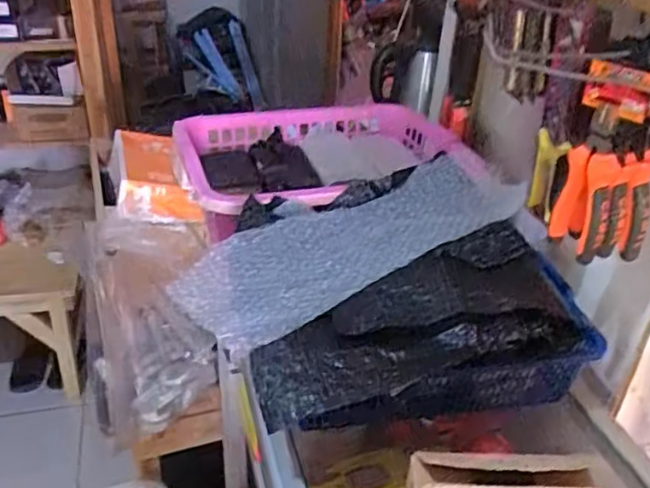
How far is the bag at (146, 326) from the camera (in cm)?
111.5
